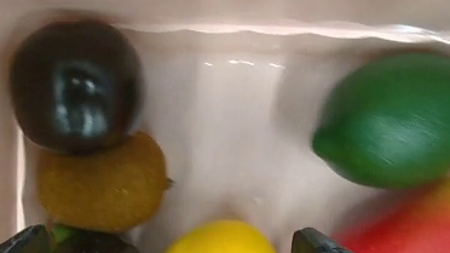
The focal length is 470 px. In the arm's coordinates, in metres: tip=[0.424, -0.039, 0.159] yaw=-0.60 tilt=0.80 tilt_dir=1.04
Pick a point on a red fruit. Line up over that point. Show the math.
Red fruit: at (437, 242)
Going straight down, the gripper lands at: (192, 195)
Offset right in the image ≈ 0.120 m
Offset up in the image ≈ -0.018 m
Image right, in the arm's axes = (cos(yaw), sin(yaw)) = (cos(-0.60), sin(-0.60)) = (0.825, -0.565)
Image up, in the arm's axes = (-sin(yaw), cos(yaw)) = (0.565, 0.825)
Move = offset right × image right + offset up × image up = 0.120 × (0.825, -0.565) + (-0.018) × (0.565, 0.825) = (0.089, -0.083) m
Target = tip + move = (0.424, -0.039) + (0.089, -0.083) = (0.513, -0.122) m
Length of the move = √(0.089² + (-0.083)²) = 0.122 m
Already lined up (within 0.02 m)? 0.122 ≥ 0.02, so no
